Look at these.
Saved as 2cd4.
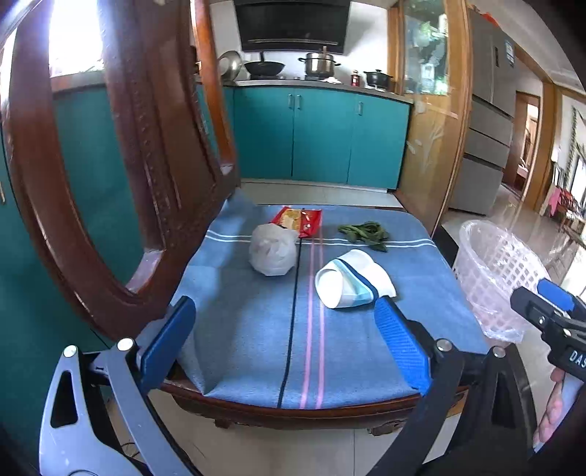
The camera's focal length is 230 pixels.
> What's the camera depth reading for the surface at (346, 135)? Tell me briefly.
Somewhere near 143.3cm.
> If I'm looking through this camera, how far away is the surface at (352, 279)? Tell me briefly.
It's about 25.6cm away.
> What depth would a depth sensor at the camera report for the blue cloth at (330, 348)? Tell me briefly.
Somewhere near 21.7cm.
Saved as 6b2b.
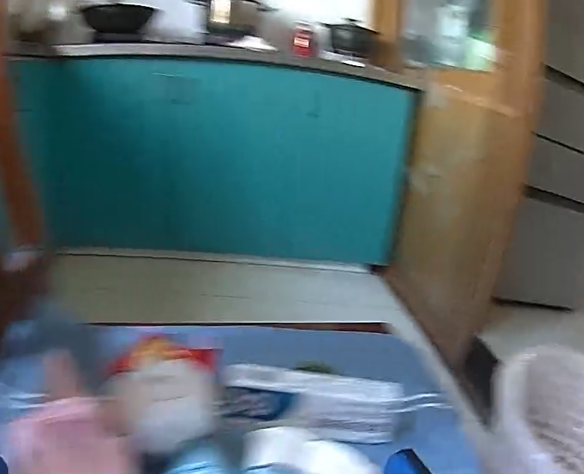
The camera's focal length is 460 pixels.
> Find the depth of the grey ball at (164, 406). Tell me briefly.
Roughly 27.2cm from the viewpoint.
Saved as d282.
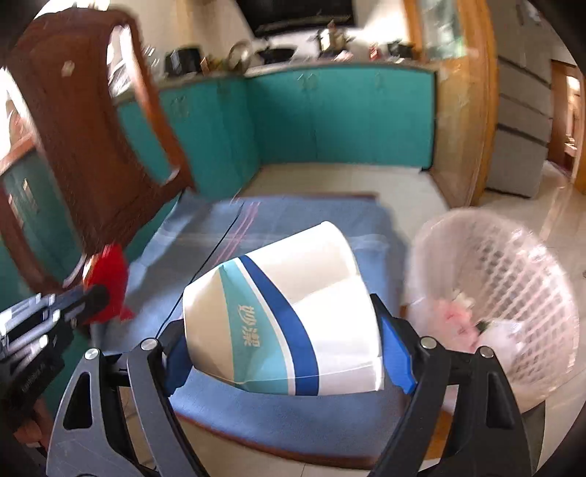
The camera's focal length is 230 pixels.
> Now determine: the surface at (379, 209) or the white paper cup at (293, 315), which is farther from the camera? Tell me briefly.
I'd go with the surface at (379, 209).
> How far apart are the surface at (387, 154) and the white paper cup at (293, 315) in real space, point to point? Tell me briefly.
Somewhere around 158.5cm.
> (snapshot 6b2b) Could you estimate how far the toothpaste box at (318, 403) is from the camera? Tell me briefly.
Maybe 34.2cm.
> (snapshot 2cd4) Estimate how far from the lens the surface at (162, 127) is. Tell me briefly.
About 20.2cm from the camera.
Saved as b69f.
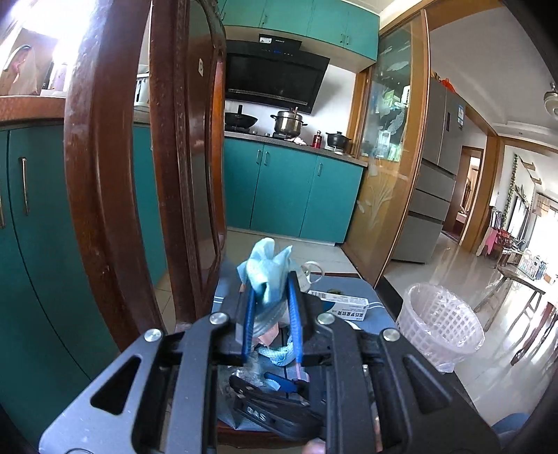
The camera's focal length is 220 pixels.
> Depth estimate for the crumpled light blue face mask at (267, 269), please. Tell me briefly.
Roughly 10.6cm from the viewpoint.
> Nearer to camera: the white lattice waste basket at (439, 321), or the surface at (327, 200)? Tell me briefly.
That's the white lattice waste basket at (439, 321).
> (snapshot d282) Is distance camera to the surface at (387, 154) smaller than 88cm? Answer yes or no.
No.
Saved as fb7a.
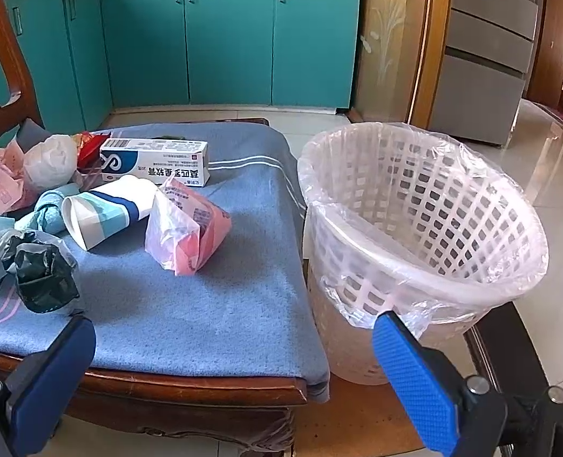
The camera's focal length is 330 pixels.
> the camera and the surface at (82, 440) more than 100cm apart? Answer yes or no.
No.
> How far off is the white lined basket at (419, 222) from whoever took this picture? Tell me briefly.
Around 46.2cm.
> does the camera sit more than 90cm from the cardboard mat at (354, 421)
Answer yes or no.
No.
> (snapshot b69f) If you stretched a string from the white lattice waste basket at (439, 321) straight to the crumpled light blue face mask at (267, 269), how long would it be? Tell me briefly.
68.9cm or so.
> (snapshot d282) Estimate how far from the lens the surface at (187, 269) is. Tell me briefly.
The surface at (187, 269) sits about 32.4cm away.
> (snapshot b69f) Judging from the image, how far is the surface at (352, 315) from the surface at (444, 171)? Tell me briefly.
Around 193.9cm, point to point.
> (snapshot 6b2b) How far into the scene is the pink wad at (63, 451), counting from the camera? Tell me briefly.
20.4cm.
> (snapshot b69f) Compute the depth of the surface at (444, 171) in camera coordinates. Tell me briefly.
I'd say 147.0cm.
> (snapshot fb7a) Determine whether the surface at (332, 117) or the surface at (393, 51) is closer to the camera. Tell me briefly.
The surface at (393, 51) is closer to the camera.
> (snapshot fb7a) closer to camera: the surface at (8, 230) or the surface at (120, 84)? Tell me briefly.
The surface at (8, 230), by the look of it.
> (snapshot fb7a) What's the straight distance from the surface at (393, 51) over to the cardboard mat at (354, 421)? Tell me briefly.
~124.8cm
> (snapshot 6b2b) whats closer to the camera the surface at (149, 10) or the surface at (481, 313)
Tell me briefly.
That's the surface at (481, 313).
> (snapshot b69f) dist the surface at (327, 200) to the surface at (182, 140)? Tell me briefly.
roughly 160.9cm
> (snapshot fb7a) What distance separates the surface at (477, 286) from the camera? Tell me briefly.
20.6cm, roughly.
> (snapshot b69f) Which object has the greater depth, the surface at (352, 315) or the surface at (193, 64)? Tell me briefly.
The surface at (352, 315) is farther.
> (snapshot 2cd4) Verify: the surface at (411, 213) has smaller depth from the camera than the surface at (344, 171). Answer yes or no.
Yes.
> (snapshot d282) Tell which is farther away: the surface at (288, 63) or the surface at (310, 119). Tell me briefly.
The surface at (310, 119) is farther.
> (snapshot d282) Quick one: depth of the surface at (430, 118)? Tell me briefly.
I'd estimate 112.0cm.
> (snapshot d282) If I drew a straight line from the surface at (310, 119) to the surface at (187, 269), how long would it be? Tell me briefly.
It's about 136.9cm.
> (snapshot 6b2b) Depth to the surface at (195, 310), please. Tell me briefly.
Roughly 136.4cm.
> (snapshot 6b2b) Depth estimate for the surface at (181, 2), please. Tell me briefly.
I'd say 173.0cm.
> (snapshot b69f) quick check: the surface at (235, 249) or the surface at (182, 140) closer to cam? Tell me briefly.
The closer one is the surface at (182, 140).
